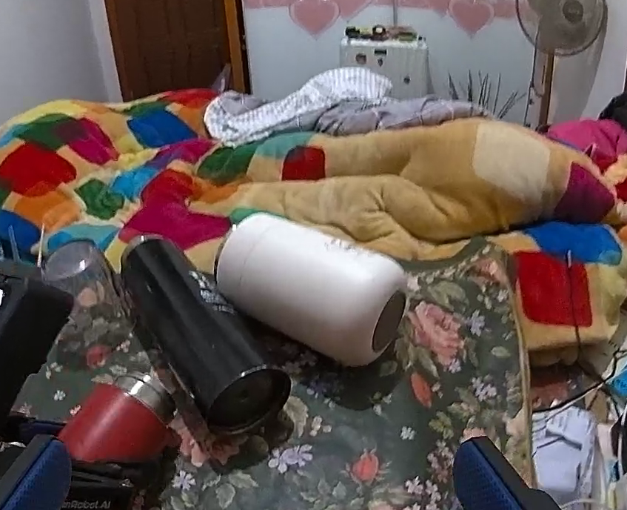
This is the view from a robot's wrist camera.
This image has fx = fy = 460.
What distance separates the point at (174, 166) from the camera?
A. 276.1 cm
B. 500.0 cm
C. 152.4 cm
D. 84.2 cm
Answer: D. 84.2 cm
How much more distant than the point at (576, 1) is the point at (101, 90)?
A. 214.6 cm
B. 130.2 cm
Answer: B. 130.2 cm
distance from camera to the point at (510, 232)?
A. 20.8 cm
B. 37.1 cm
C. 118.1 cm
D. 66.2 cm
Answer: D. 66.2 cm
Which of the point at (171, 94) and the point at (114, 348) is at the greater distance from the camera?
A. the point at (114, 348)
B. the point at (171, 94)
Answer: B. the point at (171, 94)
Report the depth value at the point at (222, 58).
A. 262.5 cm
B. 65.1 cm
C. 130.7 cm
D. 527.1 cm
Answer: A. 262.5 cm
